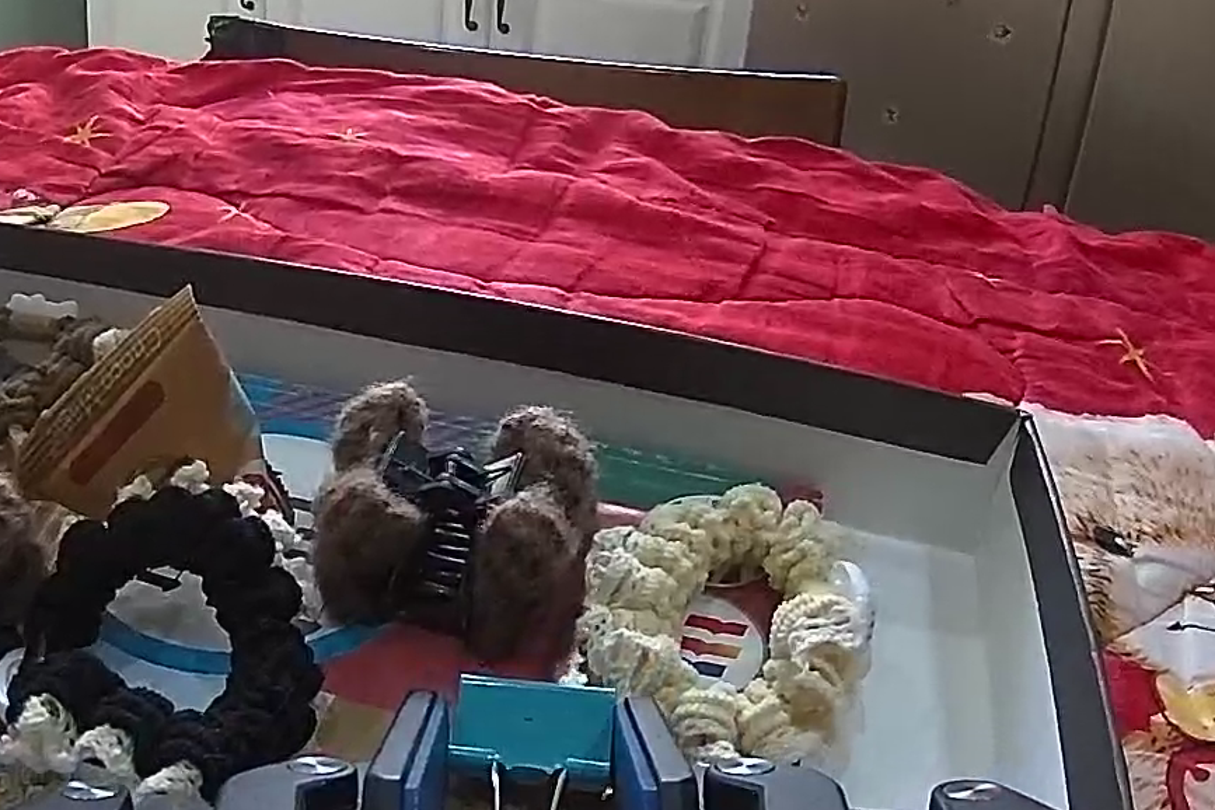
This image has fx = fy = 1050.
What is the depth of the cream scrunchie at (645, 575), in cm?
18.8
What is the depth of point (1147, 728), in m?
0.19
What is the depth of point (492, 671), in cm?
19.1
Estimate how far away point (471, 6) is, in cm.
167.3
